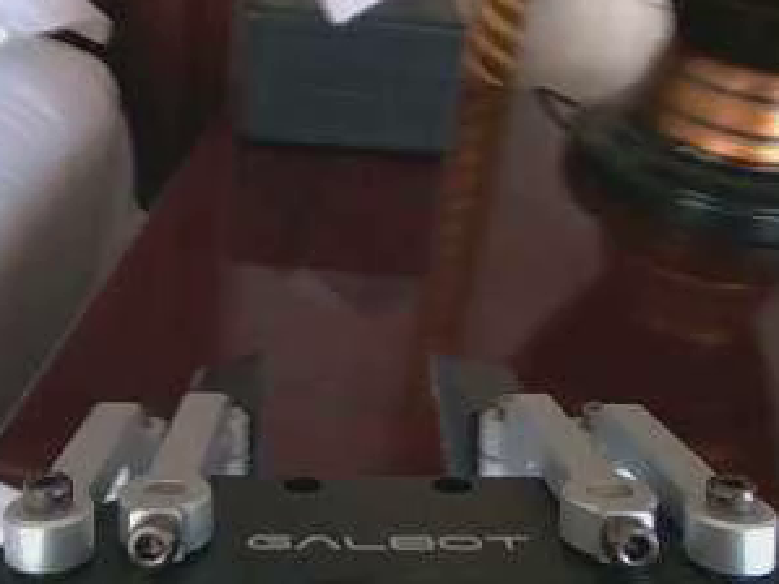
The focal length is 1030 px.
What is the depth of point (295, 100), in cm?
60.0
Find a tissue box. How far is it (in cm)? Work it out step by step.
Pixel: (371, 82)
Endpoints: (245, 45), (461, 62)
Size in the image = √((461 - 245)² + (62 - 45)²) = 217 px
Actual size ≈ 12.5 cm
Depth = focal length · actual size / size in the image = 1030 · 12.5 / 217 = 59.3 cm
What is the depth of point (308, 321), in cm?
46.0
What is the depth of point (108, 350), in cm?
43.5
